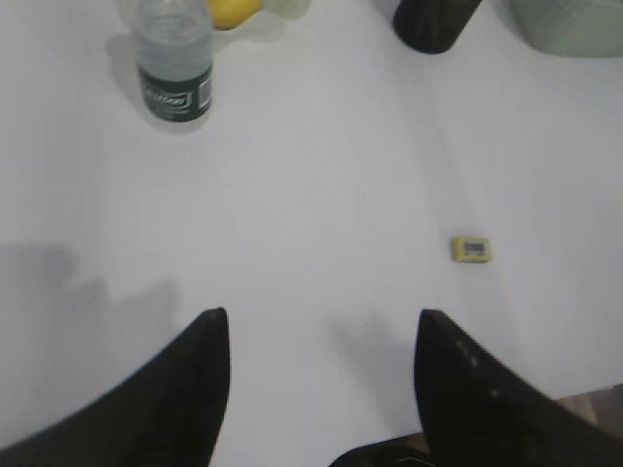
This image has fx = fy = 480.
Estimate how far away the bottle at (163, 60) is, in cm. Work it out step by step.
Real size: about 5.5 cm
Edges: (136, 60), (211, 60)
Apparent size = 211 - 136 = 75 px
Distance from the camera = focal length * real size / apparent size = 480 * 5.5 / 75 = 35.2 cm
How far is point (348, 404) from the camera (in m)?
0.367
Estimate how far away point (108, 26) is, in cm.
46.7
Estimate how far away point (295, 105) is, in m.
0.474
